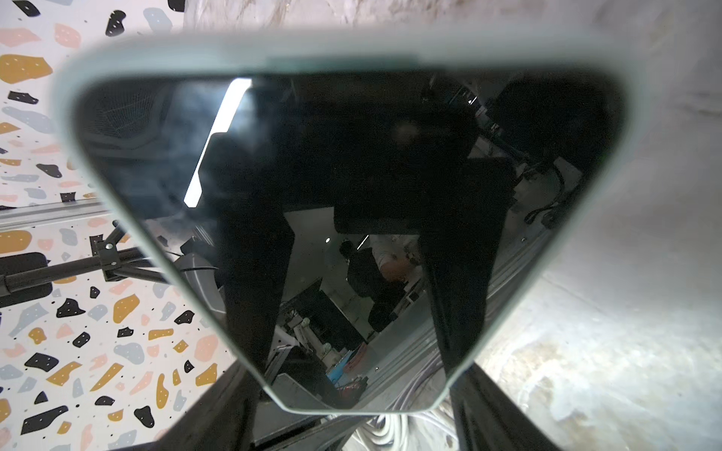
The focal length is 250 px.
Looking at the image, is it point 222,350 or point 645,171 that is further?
point 222,350

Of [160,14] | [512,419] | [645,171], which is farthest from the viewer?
[160,14]

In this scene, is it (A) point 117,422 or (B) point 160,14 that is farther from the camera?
(A) point 117,422

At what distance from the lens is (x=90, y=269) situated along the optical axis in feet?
1.321

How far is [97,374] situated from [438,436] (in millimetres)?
738

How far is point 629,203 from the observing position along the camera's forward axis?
0.305ft

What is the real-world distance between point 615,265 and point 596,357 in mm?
40

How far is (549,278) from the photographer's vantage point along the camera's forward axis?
11.6cm

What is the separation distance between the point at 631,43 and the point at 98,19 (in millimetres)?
556

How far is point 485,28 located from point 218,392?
16.7 cm

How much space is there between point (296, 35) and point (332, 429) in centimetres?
26.1

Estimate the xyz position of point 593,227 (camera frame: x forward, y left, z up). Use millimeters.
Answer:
(101, -96, -2)

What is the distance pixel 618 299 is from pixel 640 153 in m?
0.053

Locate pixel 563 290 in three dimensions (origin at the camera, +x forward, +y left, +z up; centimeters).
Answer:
(11.3, -9.3, -2.8)

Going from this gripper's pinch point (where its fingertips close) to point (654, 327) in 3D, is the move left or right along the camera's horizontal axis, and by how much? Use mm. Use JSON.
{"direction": "right", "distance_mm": 112}

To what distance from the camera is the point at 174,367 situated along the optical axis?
0.618 m

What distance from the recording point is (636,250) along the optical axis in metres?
0.094

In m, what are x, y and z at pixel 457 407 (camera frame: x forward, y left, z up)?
(0.090, -0.036, -0.061)

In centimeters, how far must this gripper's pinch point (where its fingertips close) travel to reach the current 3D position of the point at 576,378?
10.5

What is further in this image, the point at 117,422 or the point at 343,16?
the point at 117,422

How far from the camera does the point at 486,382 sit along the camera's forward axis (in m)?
0.077

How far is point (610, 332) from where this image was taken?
0.343ft

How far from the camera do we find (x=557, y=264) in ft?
0.369

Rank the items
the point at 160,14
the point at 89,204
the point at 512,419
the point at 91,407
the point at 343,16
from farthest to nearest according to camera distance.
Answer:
1. the point at 89,204
2. the point at 91,407
3. the point at 160,14
4. the point at 343,16
5. the point at 512,419

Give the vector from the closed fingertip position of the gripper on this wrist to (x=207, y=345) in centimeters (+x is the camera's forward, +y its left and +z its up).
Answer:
(57.4, 39.7, -25.0)

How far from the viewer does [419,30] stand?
13.4 centimetres

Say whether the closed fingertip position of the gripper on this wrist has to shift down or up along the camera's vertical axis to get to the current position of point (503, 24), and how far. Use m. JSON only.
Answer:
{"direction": "up", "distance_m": 0.131}
